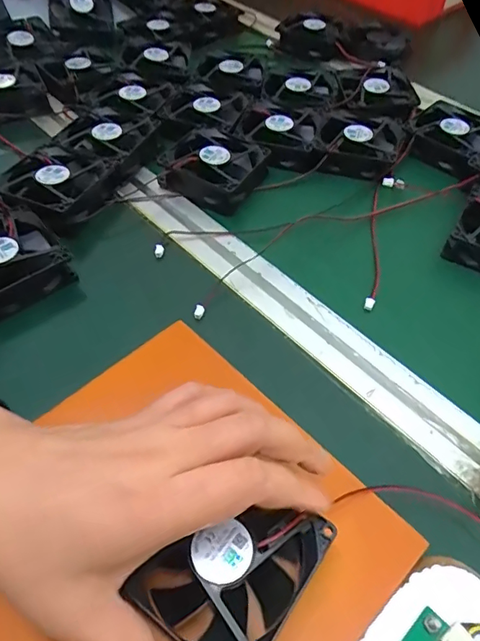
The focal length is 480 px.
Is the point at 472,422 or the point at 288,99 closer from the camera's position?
the point at 472,422

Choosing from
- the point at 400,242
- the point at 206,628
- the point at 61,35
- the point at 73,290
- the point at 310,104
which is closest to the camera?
the point at 206,628

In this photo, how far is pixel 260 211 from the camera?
446 millimetres

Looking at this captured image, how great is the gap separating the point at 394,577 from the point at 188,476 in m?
0.13

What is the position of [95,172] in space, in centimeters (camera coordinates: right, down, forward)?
(-12.7, -13.0, 42.6)

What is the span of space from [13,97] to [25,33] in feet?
0.29

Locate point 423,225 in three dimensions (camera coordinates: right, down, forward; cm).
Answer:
(16.9, -8.7, 44.4)

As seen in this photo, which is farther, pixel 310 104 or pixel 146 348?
pixel 310 104

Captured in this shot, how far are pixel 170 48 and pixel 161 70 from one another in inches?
2.80

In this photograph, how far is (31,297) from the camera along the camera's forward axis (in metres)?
0.36

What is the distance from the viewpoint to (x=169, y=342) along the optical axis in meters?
0.33

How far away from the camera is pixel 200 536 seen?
223 millimetres

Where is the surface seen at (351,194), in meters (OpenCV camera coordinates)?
(0.106, -0.119, 0.455)

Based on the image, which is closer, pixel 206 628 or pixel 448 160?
pixel 206 628

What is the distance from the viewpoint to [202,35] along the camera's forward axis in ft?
2.10

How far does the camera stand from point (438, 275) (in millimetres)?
460

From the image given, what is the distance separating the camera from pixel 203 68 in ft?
1.81

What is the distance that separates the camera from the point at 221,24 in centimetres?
65.7

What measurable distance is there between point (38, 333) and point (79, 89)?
0.947 ft

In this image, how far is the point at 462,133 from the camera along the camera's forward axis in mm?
490

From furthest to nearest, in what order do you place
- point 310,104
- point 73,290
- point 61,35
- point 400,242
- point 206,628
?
1. point 61,35
2. point 310,104
3. point 400,242
4. point 73,290
5. point 206,628

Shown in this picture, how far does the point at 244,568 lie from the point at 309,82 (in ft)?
1.63

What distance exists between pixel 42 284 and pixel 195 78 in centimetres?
32.5
